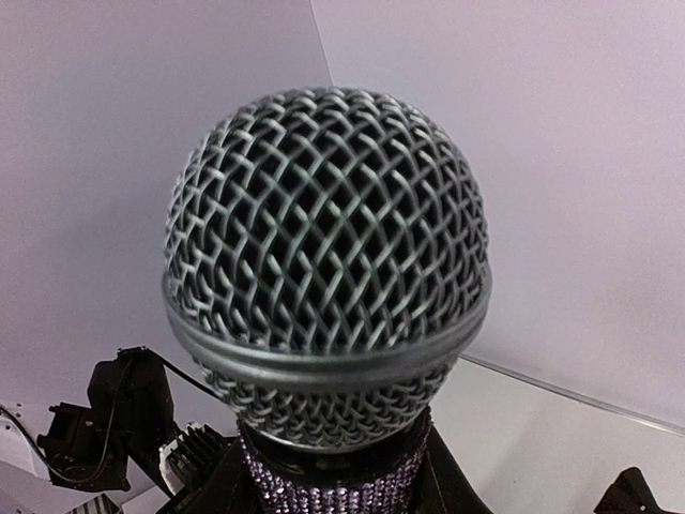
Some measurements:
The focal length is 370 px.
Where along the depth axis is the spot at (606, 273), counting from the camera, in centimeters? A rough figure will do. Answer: 42cm
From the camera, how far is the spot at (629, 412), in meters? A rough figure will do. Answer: 0.44m
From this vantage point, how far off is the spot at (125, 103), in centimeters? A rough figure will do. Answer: 46cm
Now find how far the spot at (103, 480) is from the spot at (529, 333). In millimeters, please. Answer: 642mm
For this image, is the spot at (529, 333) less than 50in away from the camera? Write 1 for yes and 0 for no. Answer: 1
